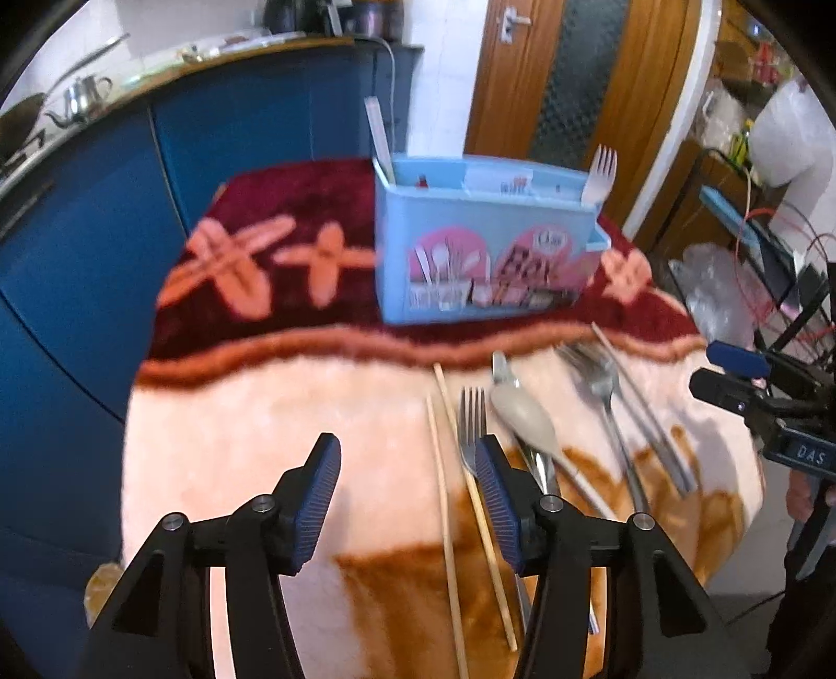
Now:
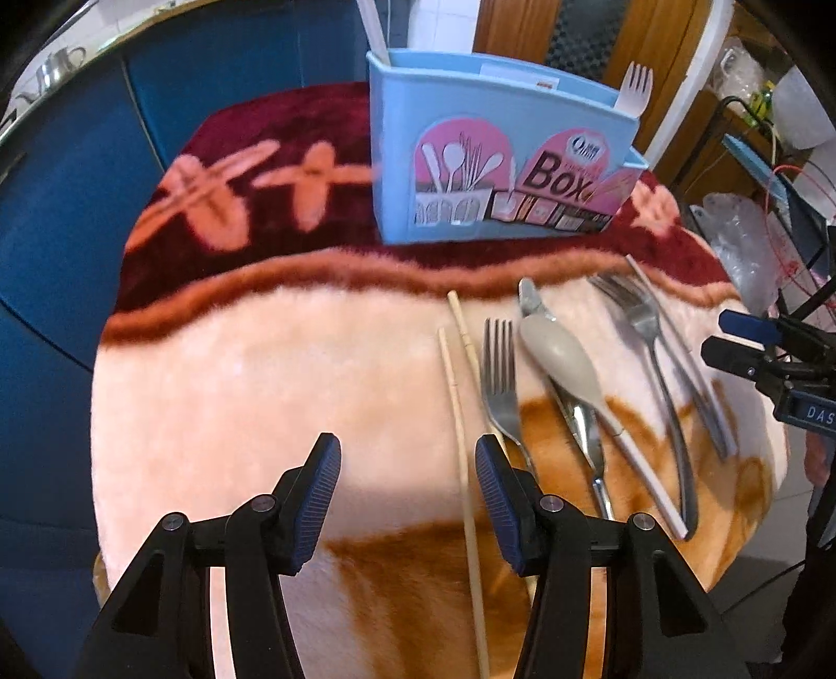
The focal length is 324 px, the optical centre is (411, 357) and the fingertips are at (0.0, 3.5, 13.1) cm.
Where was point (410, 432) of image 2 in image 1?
[402, 474]
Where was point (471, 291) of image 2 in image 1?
[453, 364]
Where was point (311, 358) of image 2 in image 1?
[326, 414]
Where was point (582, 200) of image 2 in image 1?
[550, 283]
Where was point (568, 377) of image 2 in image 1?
[530, 433]
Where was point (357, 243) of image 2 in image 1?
[362, 322]
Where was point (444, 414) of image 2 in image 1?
[429, 461]
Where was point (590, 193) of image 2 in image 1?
[556, 276]
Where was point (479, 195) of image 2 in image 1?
[461, 285]
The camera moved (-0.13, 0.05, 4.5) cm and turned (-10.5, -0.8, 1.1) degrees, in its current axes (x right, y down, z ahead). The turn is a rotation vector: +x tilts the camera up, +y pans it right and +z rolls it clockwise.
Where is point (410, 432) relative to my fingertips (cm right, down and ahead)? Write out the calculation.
Same point in image 1: (402, 474)
Lens distortion: too large to triangulate
Depth by eye ~ 14.1 cm
Right of the camera = (x - centre x) * depth / focal length = (410 - 411) * 14.1 / 324 = 0.0 cm
Down from the camera = (y - centre y) * depth / focal length = (432 - 357) * 14.1 / 324 = 3.3 cm
Offset = (right, down, depth) - fingertips = (0.0, 3.3, 14.1) - (0.0, 3.5, 13.1) = (0.0, -0.2, 1.0) cm
Is that point where the fingertips would close? maybe
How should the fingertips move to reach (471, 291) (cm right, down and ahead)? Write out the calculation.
Same point in image 1: (453, 364)
Lens distortion: too large to triangulate
Depth by eye ~ 17.2 cm
Right of the camera = (x - centre x) * depth / focal length = (471 - 411) * 17.2 / 324 = 3.2 cm
Down from the camera = (y - centre y) * depth / focal length = (291 - 357) * 17.2 / 324 = -3.5 cm
Offset = (right, down, depth) - fingertips = (3.2, -3.5, 17.2) - (0.0, 3.5, 13.1) = (3.2, -7.0, 4.1) cm
Is that point where the fingertips would close? no
